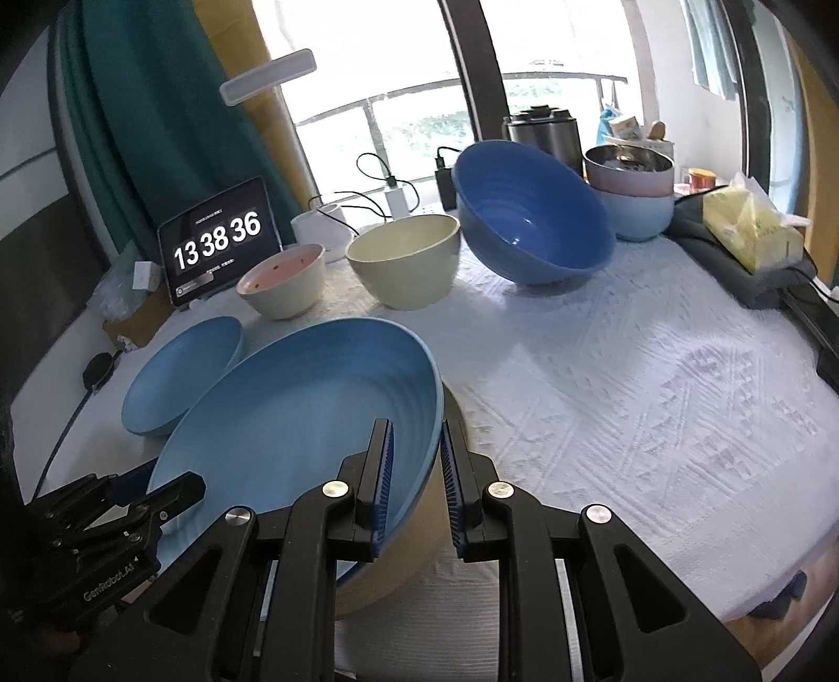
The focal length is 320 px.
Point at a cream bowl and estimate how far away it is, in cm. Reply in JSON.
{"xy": [403, 261], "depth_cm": 26.9}
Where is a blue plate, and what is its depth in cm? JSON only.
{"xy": [190, 363], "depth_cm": 34.8}
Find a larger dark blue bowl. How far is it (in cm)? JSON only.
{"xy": [534, 223], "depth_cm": 32.1}
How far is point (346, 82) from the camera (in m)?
1.452
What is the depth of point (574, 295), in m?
0.276
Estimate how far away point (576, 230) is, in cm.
29.0
